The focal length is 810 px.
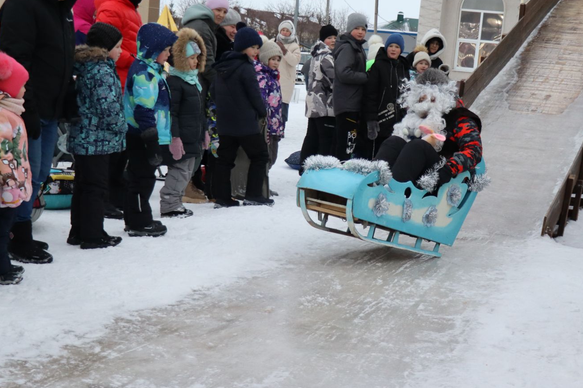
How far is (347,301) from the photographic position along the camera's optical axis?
5.14 m

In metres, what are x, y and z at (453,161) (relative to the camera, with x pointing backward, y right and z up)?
(-6.27, 1.26, 0.25)

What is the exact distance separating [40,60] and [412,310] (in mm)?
2954

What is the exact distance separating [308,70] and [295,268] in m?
5.52

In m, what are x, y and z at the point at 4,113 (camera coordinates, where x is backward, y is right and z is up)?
(-4.87, -1.71, 0.48)

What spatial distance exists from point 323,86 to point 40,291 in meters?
5.41

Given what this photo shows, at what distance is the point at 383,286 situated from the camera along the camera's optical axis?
5.56 metres

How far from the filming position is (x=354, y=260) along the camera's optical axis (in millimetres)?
6188

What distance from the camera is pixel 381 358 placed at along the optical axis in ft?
13.7

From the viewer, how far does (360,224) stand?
23.2 ft

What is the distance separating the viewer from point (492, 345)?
446 centimetres

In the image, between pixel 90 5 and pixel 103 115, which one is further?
pixel 90 5

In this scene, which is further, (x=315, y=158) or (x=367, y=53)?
(x=367, y=53)

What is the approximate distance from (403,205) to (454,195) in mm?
557

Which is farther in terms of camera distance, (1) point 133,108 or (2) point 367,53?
(2) point 367,53

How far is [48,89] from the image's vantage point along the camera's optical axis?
545cm

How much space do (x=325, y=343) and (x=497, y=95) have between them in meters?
7.10

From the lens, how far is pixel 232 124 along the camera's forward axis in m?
7.75

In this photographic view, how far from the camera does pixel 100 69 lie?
19.1 ft

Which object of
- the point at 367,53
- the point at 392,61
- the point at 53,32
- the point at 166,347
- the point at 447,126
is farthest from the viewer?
the point at 367,53

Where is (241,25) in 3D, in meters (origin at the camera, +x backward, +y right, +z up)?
(-9.25, -0.57, 1.91)

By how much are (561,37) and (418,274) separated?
7.45 metres

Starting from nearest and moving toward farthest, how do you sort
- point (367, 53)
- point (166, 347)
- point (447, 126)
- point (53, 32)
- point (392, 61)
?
point (166, 347) < point (53, 32) < point (447, 126) < point (392, 61) < point (367, 53)
